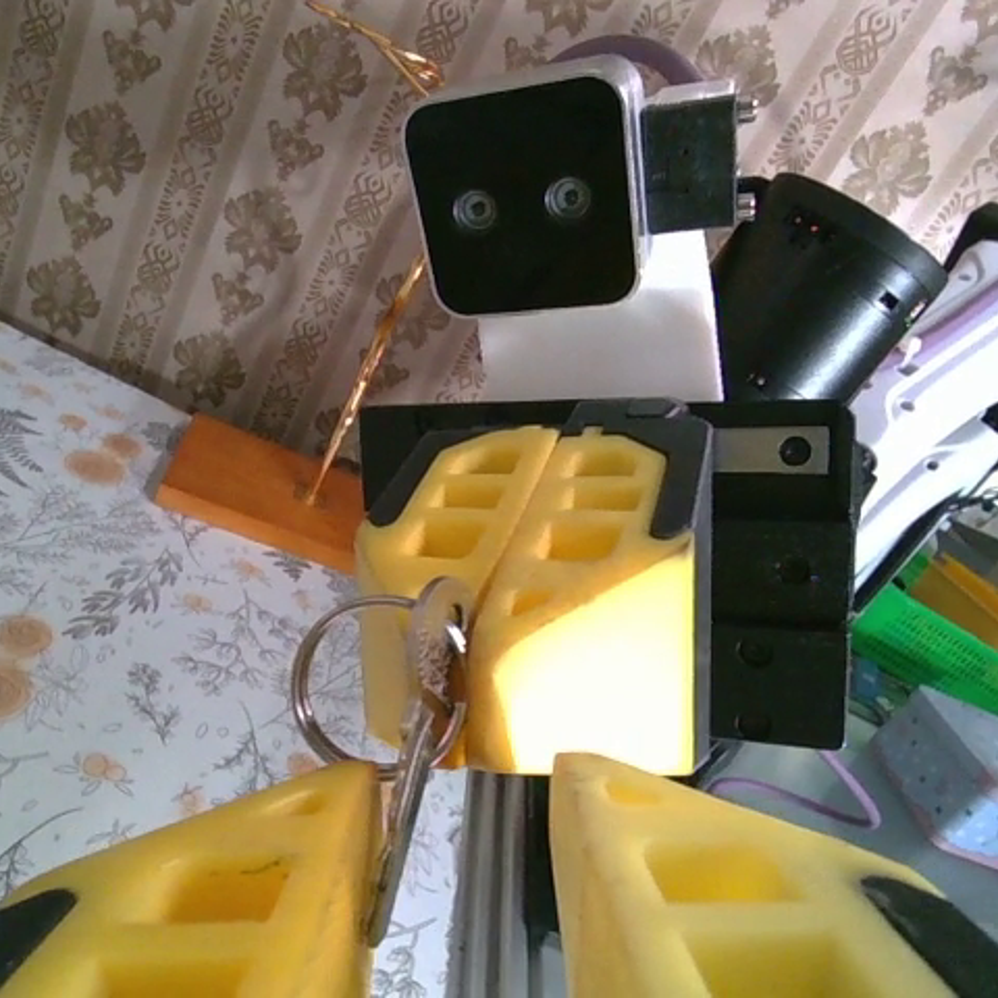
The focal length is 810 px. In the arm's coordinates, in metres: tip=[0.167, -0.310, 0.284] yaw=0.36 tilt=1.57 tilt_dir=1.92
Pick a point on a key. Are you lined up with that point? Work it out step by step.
Key: pixel (429, 670)
Spot straight below the gripper: (467, 796)
Error right in the picture: about -0.009 m
Error up in the picture: about 0.008 m
Picture right, in the arm's axes = (cos(yaw), sin(yaw)) = (cos(0.36), sin(0.36)) = (0.936, 0.352)
Picture up, in the arm's axes = (-sin(yaw), cos(yaw)) = (-0.352, 0.936)
Move = error right * picture right + error up * picture up = -0.009 * (0.936, 0.352) + 0.008 * (-0.352, 0.936) = (-0.011, 0.004) m
Goal = tip + move = (0.167, -0.310) + (-0.011, 0.004) = (0.156, -0.306) m
Distance to move = sqrt((-0.011)^2 + 0.004^2) = 0.012 m
Lined up (within 0.02 m)? 0.012 < 0.02, so yes
